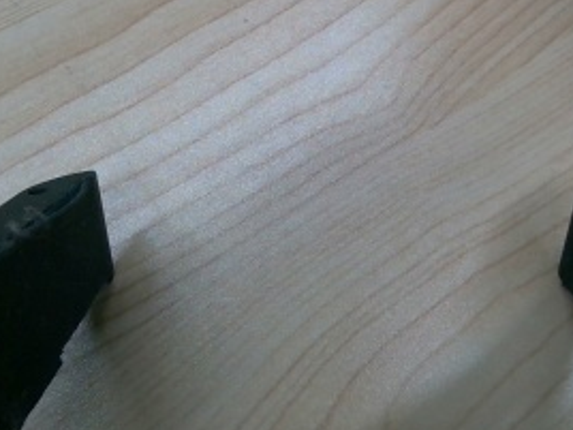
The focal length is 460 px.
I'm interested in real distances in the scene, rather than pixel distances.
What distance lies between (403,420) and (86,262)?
6.2cm

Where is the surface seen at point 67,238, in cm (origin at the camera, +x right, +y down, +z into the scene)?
(-3.4, 0.4, 7.2)

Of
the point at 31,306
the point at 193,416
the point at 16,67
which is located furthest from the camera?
the point at 16,67

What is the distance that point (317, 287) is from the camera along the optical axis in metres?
0.093

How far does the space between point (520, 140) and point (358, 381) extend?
65mm

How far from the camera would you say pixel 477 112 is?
10.6 centimetres

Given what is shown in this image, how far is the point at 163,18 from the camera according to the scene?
118mm

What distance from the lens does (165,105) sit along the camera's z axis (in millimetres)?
108

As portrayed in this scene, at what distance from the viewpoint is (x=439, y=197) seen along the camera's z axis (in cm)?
9.9

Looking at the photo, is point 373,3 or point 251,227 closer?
point 251,227

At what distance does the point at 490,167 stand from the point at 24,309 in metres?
0.092

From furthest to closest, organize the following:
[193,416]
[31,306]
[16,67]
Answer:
[16,67] > [193,416] > [31,306]

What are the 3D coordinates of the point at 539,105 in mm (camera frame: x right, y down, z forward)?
(60, -26, 107)

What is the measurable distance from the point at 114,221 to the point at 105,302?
0.056ft

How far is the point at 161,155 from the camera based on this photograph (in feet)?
0.341

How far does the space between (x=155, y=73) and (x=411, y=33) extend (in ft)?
0.212

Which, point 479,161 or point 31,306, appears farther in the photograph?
point 479,161

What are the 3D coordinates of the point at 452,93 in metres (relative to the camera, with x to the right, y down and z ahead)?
(0.040, -0.029, 0.108)

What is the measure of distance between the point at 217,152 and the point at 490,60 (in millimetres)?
71

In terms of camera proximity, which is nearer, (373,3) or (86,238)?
(86,238)

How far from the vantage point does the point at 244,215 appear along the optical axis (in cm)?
9.9

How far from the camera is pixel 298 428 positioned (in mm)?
84

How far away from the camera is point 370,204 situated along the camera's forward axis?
0.099m
